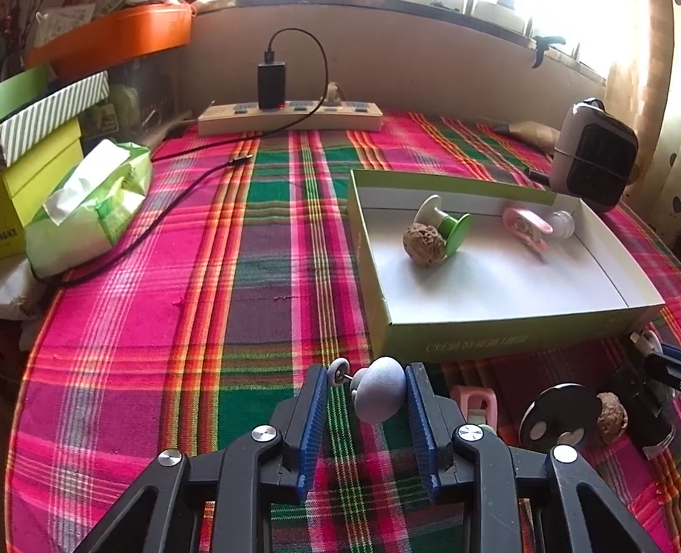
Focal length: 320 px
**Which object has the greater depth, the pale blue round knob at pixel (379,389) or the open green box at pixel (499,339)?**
the open green box

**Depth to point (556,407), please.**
around 11.1 cm

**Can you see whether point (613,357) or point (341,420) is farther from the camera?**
point (613,357)

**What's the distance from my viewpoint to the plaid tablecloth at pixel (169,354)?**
around 15.0 cm

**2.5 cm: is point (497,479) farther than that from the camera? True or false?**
true

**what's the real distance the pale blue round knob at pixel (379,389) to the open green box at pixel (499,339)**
around 7.6 cm

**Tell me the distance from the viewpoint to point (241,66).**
around 45.9 cm

